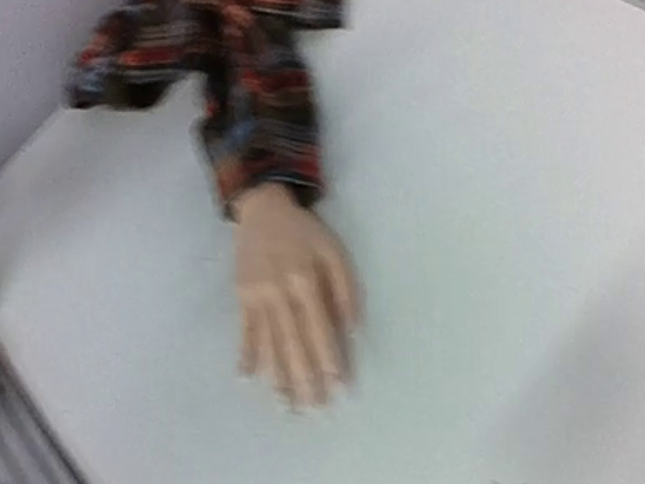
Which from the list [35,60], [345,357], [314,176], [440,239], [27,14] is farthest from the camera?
[35,60]

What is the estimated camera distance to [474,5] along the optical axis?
1.875 feet

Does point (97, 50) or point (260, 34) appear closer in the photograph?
point (260, 34)

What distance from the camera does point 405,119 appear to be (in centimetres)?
51.5

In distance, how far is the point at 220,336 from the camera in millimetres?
458

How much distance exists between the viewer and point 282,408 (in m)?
0.416

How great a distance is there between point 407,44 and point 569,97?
0.570 feet

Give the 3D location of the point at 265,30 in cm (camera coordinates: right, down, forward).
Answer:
(-6.1, -21.9, 57.0)

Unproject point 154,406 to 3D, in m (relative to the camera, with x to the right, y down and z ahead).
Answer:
(-0.140, 0.131, 0.444)

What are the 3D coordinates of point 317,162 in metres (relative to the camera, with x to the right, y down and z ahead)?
(-0.005, -0.071, 0.516)

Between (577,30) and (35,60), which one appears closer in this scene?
(577,30)

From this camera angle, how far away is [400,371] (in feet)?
1.328

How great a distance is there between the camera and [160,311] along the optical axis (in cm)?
48.6

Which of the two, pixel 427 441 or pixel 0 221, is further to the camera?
pixel 0 221

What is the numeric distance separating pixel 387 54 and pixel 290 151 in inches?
6.50

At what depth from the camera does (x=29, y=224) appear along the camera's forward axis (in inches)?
23.25

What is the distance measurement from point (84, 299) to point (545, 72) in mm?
488

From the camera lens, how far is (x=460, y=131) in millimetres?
493

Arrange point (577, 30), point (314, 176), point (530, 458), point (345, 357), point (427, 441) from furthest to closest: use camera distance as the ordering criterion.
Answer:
point (577, 30)
point (314, 176)
point (345, 357)
point (427, 441)
point (530, 458)

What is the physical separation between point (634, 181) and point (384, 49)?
0.922 ft

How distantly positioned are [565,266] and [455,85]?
8.21 inches

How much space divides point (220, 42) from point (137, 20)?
0.102m

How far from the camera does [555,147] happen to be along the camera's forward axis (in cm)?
46.1
